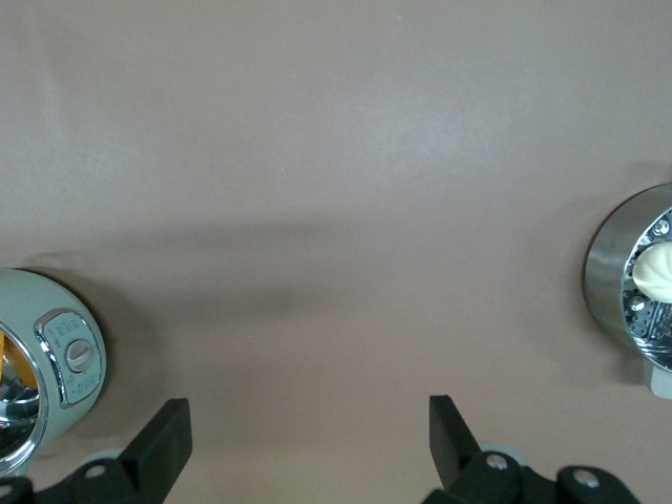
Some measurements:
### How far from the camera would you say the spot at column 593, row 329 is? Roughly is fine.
The spot at column 593, row 329 sits about 22 in away.

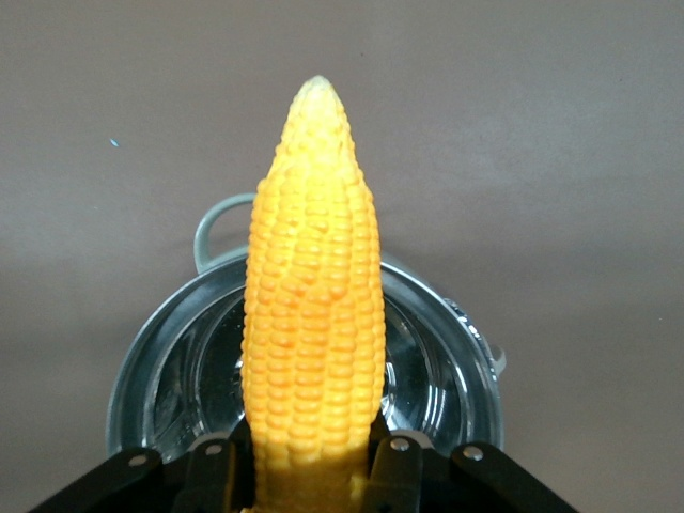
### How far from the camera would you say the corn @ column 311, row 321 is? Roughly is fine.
The corn @ column 311, row 321 sits about 5 in away.

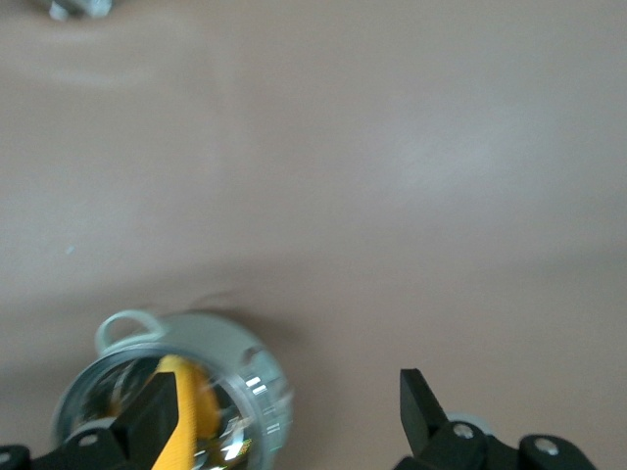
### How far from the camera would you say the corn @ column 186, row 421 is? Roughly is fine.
The corn @ column 186, row 421 sits about 16 in away.

